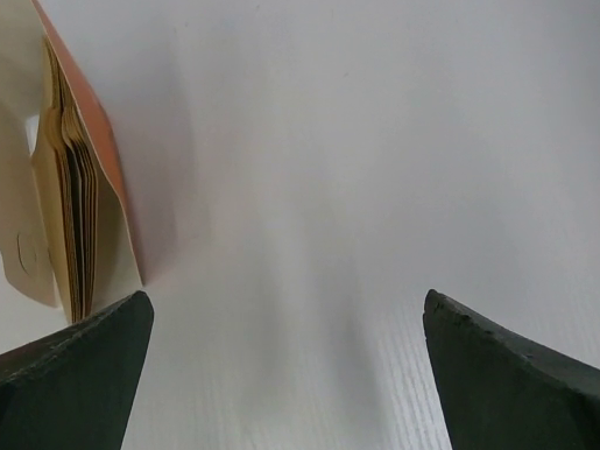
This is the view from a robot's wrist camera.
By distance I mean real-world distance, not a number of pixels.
The vector from the spot at column 478, row 410 to the spot at column 382, row 264 has a length of 16.0 centimetres.
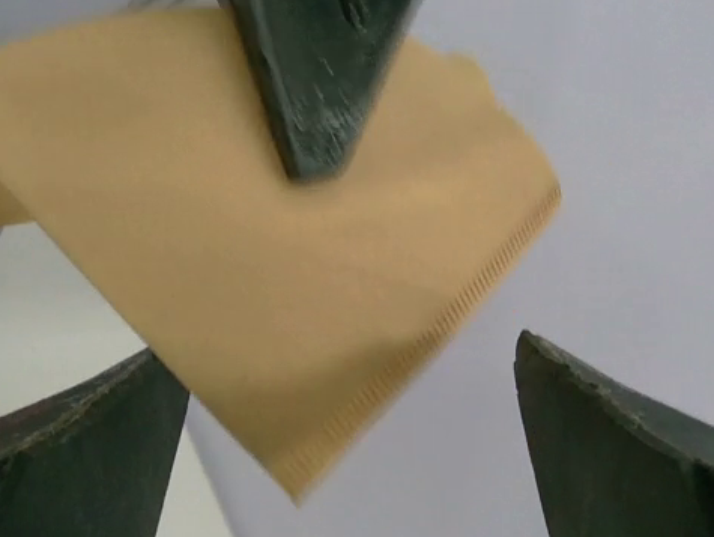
The vector from the spot at column 639, row 426 to the spot at column 278, row 309 has a length of 7.3 centimetres.
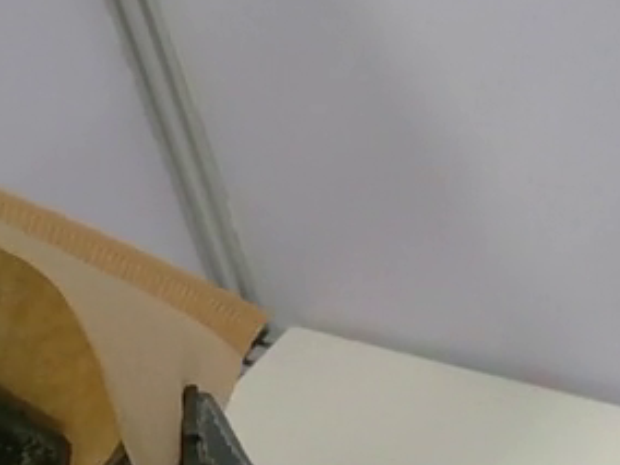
The vector from the spot at column 409, row 105 to the spot at column 245, row 129 has a length of 17.1 centimetres.
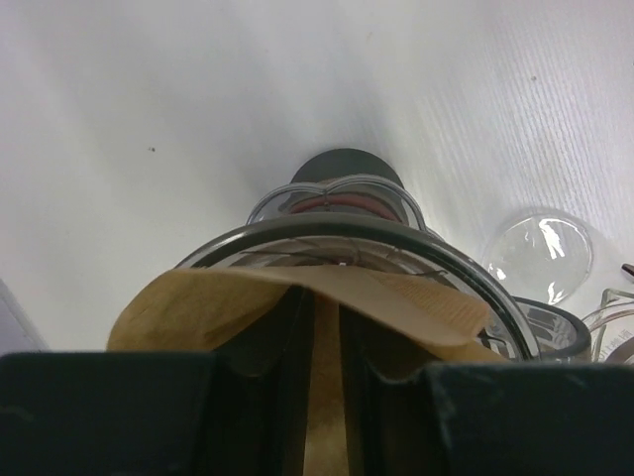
The vector from the spot at column 414, row 191 to the spot at column 35, row 123 has a length of 29.2 centimetres.
